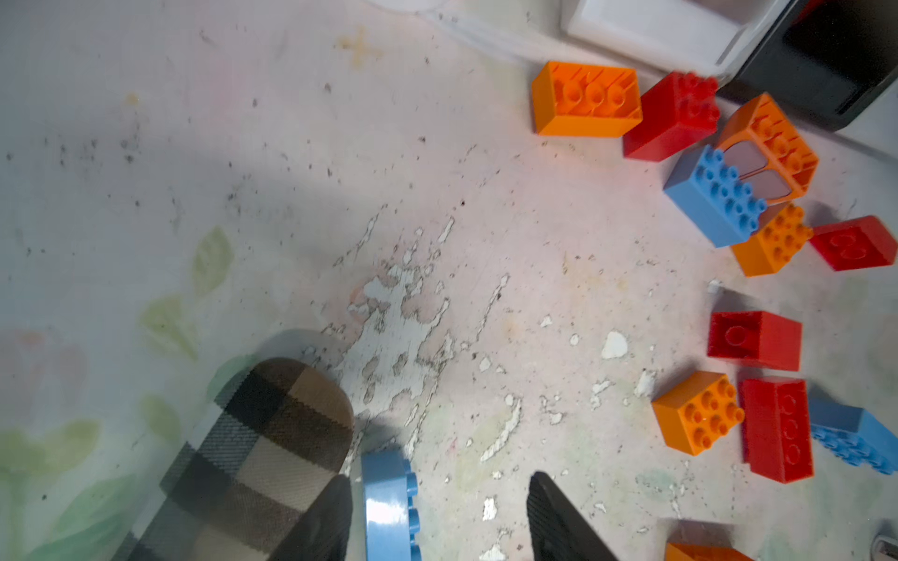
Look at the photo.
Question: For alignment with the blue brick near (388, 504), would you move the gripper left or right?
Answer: From what I can see, left.

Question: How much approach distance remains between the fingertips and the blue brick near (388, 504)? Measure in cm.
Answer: Looks like 2.7 cm.

